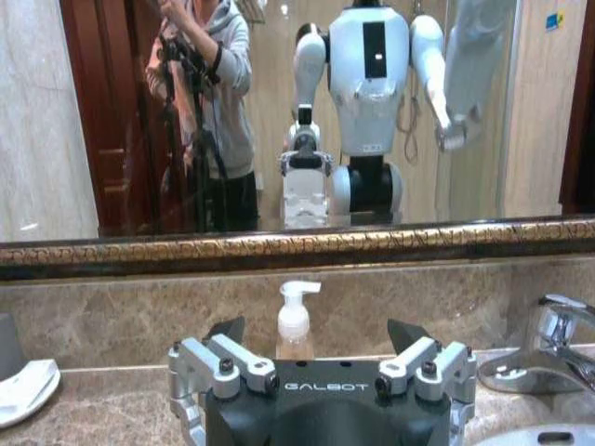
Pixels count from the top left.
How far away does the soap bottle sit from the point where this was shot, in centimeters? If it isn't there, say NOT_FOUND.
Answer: approximately 34.8 cm
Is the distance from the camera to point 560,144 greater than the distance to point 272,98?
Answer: no
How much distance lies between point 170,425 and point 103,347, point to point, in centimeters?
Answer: approximately 16.5 cm
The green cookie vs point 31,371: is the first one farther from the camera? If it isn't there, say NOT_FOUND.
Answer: NOT_FOUND
